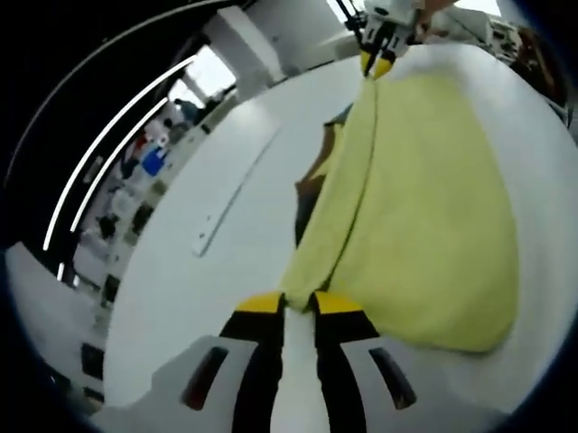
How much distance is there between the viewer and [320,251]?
0.136m

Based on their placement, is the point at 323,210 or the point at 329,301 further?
the point at 323,210

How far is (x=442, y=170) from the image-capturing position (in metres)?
0.124

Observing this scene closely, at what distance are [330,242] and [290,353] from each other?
93 mm

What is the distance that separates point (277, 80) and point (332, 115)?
3.778 metres

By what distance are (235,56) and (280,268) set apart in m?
4.502

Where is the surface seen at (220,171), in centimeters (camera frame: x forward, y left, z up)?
(39.5, 16.8, 8.8)

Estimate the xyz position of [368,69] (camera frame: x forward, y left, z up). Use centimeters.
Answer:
(24.5, -12.2, 24.4)

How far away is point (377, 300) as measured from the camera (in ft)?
0.332

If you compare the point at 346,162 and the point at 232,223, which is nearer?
the point at 346,162

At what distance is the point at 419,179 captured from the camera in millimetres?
133

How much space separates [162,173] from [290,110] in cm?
187.6

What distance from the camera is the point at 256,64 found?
2977mm

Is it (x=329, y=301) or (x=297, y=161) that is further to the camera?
(x=297, y=161)

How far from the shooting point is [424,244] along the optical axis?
0.104m

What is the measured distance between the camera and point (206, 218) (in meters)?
0.305

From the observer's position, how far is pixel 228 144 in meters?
0.491

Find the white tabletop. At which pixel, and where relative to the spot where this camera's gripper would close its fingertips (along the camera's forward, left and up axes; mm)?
[217, 271], offset (90, 96, -23)

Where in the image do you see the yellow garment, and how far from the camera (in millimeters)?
(424,207), 119 millimeters
